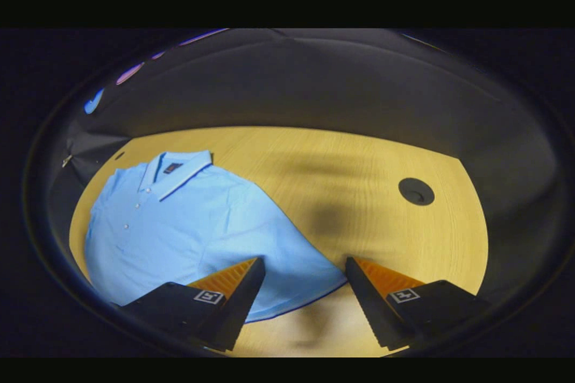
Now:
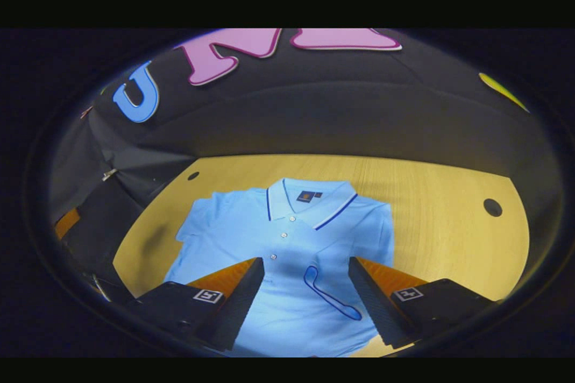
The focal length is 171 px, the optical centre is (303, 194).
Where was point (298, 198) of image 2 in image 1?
[165, 170]
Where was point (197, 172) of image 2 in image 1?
[123, 152]
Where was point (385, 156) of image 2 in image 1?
[273, 123]
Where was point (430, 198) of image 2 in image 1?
[308, 170]
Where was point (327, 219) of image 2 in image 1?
[171, 191]
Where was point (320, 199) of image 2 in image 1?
[177, 170]
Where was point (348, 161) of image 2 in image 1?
[231, 130]
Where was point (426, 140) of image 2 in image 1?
[317, 98]
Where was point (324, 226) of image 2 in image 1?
[166, 198]
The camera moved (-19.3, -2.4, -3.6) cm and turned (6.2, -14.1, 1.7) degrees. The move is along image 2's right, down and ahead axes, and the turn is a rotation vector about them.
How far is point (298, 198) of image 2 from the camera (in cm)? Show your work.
Match in image 1: (165, 170)
Lens distortion: too large to triangulate
Estimated depth ≈ 34.6 cm
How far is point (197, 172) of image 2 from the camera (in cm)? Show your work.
Match in image 1: (123, 152)
Lens distortion: too large to triangulate
Estimated depth ≈ 55.2 cm
